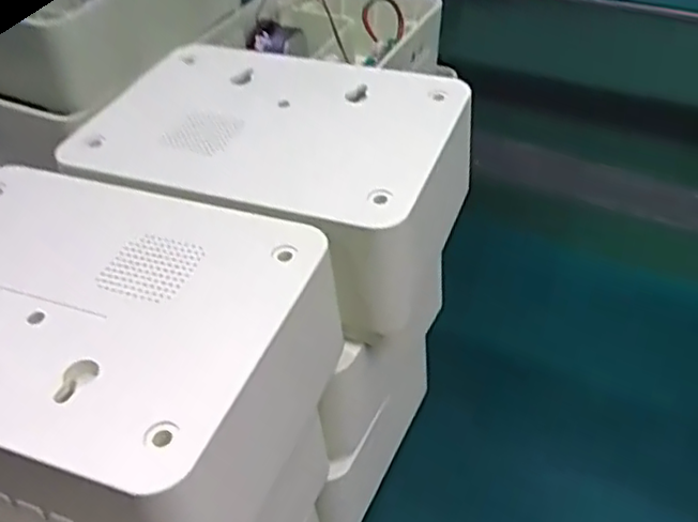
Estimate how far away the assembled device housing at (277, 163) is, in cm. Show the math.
Edges: (56, 147), (463, 203)
Physical size ≈ 16.5 cm
Apparent size = √((463 - 56)² + (203 - 147)²) = 411 px
Focal length ≈ 730 px
Distance = focal length · physical size / apparent size = 730 · 16.5 / 411 = 29.3 cm
